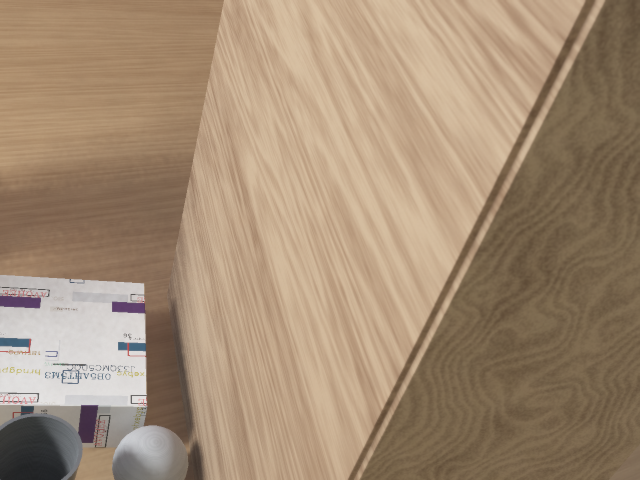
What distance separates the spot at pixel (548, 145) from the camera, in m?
0.273
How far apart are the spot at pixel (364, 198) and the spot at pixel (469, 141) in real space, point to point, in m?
0.099
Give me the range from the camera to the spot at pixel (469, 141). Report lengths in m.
0.301
